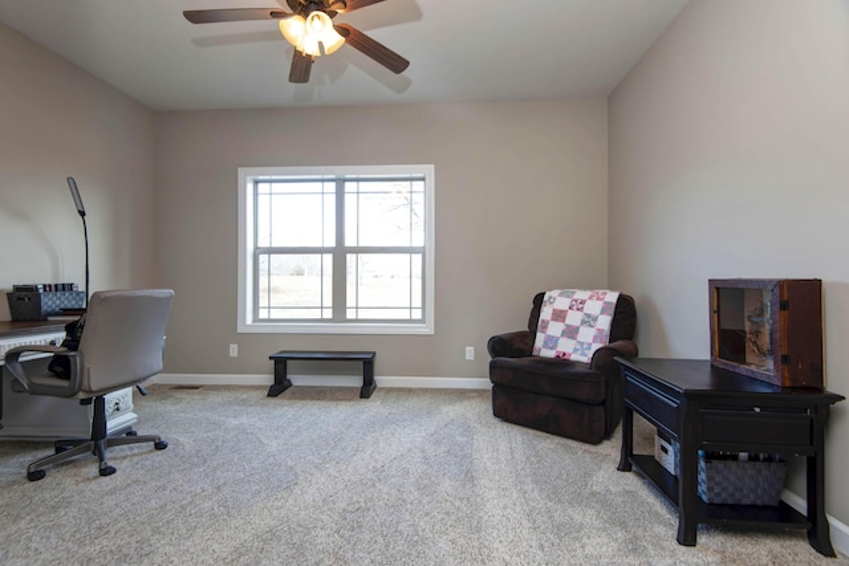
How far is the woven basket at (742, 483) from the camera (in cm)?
162.8
